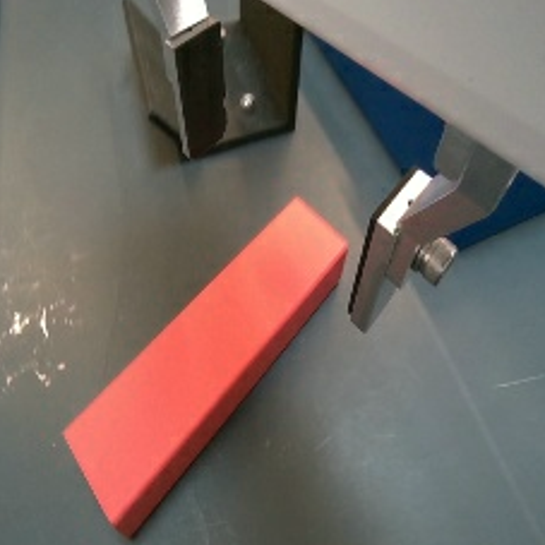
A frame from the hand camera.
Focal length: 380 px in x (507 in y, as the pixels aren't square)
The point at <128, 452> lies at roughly 0.152 m from the camera.
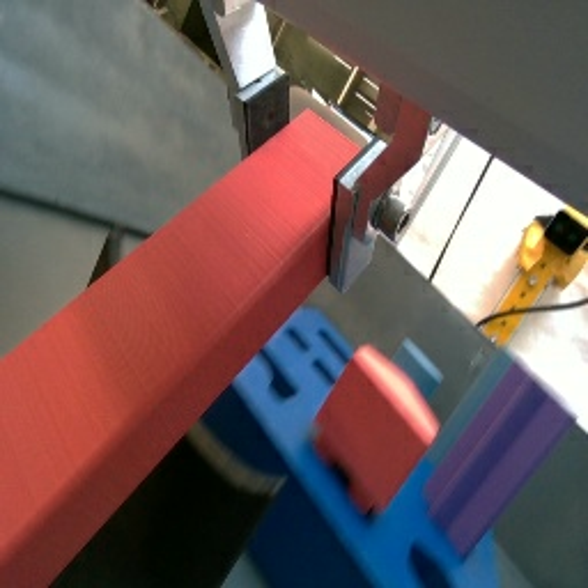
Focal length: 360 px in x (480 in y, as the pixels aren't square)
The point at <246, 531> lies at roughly 0.127 m from the camera.
